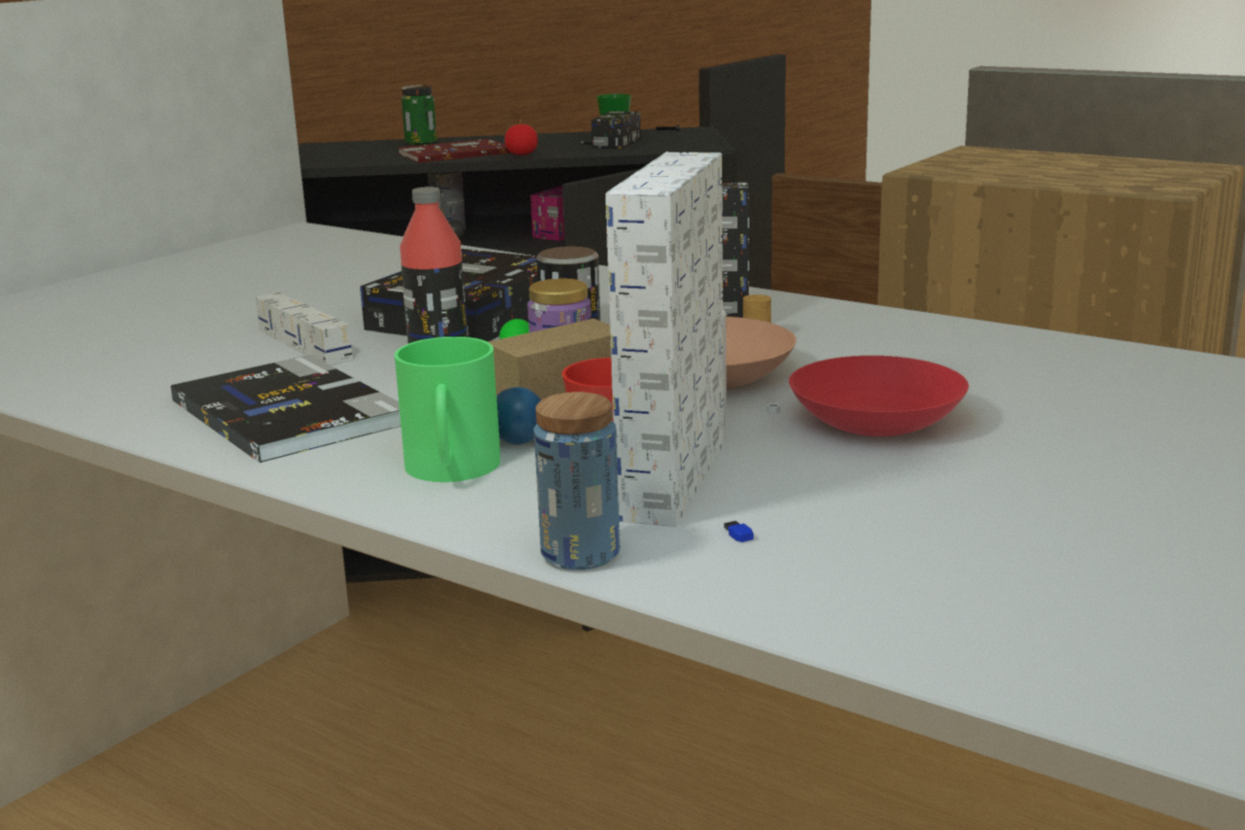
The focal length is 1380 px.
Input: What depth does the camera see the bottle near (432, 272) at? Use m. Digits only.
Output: 1.54
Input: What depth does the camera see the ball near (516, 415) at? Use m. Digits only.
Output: 1.33
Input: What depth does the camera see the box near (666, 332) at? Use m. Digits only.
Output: 1.11
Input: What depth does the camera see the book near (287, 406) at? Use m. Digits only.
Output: 1.43
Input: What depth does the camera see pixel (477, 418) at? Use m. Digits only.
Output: 1.26
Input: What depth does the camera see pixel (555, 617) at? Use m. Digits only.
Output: 2.64
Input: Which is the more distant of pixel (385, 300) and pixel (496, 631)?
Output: pixel (496, 631)
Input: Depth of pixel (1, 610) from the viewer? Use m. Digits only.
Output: 2.06
